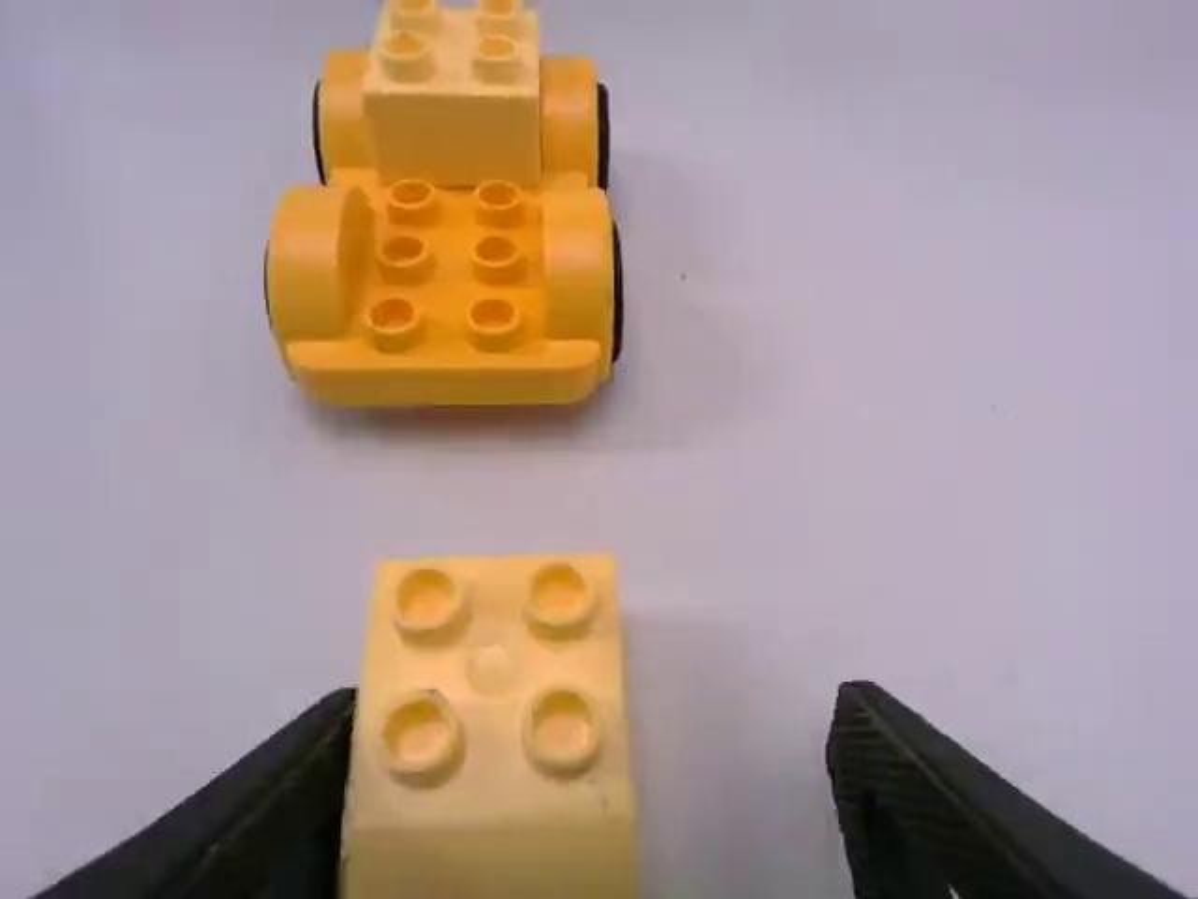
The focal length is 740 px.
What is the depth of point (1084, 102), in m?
0.221
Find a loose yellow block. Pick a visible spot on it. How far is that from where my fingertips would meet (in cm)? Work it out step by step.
Where the fingertips would meet: pixel (606, 727), depth ≈ 9.5 cm
Loose yellow block: pixel (496, 825), depth ≈ 7.8 cm
Forward = object depth - fingertip depth = 7.8 - 9.5 = -1.7 cm
Right of the fingertips ≈ -1.2 cm
Down from the fingertips ≈ 0.4 cm
Distance = √(forward² + right² + down²) = √((-1.7)² + (-1.2)² + 0.4²) = 2.1 cm
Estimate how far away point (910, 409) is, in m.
0.145
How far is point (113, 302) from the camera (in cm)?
15.0
